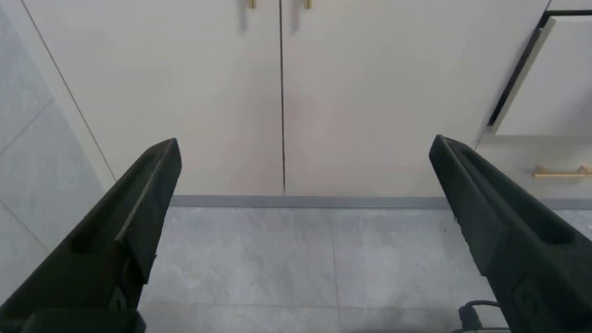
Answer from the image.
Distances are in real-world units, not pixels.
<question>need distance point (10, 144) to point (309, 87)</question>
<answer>53.3 cm</answer>
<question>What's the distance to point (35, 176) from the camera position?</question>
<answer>60.3 cm</answer>
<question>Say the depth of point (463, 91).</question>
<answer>64.3 cm</answer>
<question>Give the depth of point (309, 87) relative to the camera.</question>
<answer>63.6 cm</answer>
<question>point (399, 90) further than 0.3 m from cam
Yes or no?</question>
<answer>Yes</answer>
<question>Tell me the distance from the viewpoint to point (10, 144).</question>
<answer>54.9 cm</answer>
